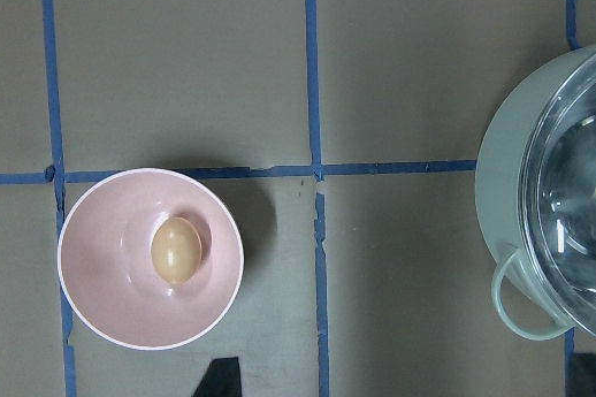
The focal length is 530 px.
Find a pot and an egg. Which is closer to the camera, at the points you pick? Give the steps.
Pot: at (505, 165), depth ≈ 40.9 cm
Egg: at (175, 250), depth ≈ 46.3 cm
Compare the depths: 40.9 < 46.3
Closer: pot
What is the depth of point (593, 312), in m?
0.393
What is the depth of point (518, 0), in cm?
49.7
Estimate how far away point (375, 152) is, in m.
0.501
